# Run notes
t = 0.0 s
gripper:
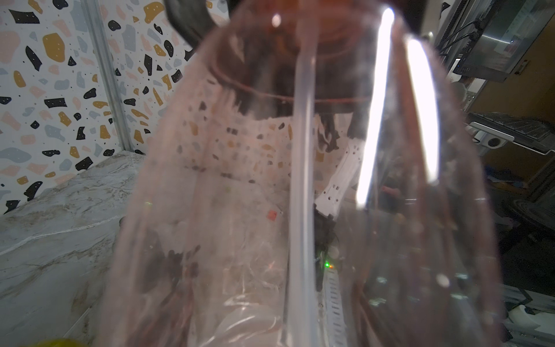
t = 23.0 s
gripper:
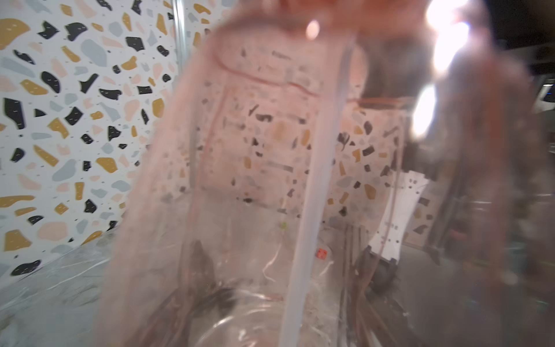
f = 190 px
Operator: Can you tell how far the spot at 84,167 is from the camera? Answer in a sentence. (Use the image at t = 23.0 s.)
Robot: The camera is separated from the spot at 84,167 by 55.0 cm.
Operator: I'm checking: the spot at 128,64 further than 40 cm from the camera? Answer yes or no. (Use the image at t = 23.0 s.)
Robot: Yes.
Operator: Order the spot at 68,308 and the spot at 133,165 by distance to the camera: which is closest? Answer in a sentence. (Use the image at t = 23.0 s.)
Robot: For the spot at 68,308 versus the spot at 133,165, closer to the camera is the spot at 68,308.
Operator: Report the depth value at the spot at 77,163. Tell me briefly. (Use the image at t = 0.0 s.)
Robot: The depth of the spot at 77,163 is 66.3 cm.
